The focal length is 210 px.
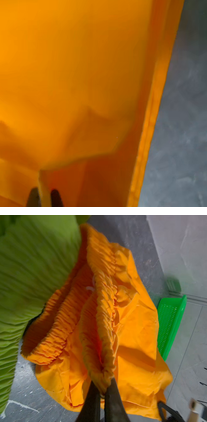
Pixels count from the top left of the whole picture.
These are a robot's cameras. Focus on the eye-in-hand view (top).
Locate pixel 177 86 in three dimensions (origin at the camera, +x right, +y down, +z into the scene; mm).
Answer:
(65, -16, 222)

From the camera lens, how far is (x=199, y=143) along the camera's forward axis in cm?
22.4

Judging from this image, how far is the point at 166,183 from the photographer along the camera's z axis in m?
0.23

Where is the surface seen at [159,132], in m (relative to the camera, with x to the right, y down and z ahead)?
(0.048, 0.024, 0.226)

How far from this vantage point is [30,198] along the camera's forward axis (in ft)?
0.28

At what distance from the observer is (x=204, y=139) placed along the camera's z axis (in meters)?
0.22

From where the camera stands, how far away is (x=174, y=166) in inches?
8.96

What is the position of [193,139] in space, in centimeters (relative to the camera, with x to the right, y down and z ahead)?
(7.6, 2.9, 22.4)

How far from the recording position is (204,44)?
8.53 inches

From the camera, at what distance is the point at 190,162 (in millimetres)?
226

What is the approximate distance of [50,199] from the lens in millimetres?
85

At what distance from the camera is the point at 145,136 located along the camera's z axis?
8.64 inches
